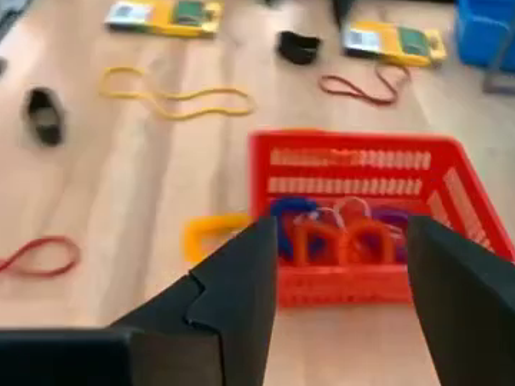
Along the approach axis only, how far from the fingertips to the red basket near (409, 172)? Use cm. -> 22.8 cm.
how much to nudge the hand left or right for the red basket
Use cm. -> 7.5 cm right.
